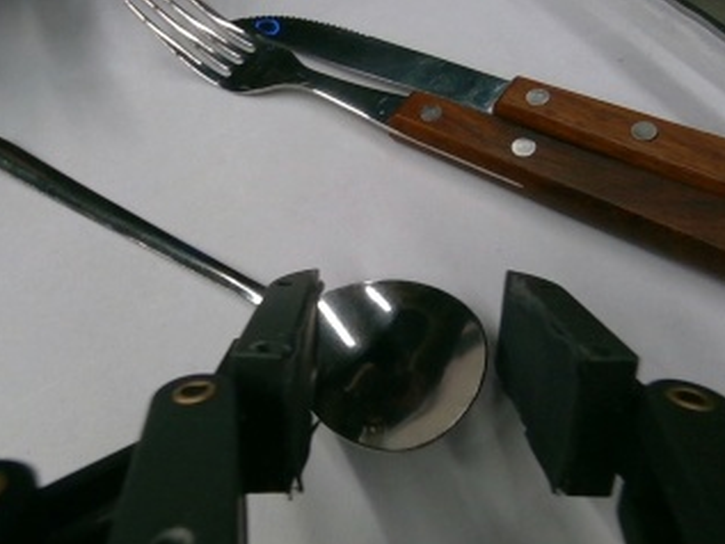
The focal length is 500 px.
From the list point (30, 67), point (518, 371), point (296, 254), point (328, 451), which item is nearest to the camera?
point (518, 371)

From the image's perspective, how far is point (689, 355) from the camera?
10.2 centimetres

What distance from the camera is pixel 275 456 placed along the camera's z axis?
6.7 centimetres

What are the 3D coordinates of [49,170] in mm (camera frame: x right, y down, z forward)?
(-102, -33, 160)

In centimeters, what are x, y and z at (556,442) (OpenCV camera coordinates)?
(2.7, 2.4, 6.9)

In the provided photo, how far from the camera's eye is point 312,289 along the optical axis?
8.9 centimetres

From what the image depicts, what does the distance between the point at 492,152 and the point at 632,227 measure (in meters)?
0.037

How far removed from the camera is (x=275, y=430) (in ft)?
0.220

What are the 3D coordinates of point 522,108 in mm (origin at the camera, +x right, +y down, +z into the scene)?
(41, -42, 128)

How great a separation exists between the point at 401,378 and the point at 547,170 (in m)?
0.067

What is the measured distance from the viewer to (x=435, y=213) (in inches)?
5.06

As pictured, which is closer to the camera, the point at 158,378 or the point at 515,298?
the point at 515,298

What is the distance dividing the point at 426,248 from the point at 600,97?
6.7 centimetres

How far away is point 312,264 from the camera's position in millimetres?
128

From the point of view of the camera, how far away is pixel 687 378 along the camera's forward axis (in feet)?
0.329

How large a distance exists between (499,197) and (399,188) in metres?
0.026

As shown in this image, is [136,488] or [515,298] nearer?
[136,488]

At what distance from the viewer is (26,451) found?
0.117 metres

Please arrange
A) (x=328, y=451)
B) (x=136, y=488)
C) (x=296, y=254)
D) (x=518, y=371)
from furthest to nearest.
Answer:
(x=296, y=254)
(x=328, y=451)
(x=518, y=371)
(x=136, y=488)

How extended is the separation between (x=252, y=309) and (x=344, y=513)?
0.052m

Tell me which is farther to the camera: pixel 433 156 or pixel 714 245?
pixel 433 156

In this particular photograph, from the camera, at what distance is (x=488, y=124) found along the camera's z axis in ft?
0.420
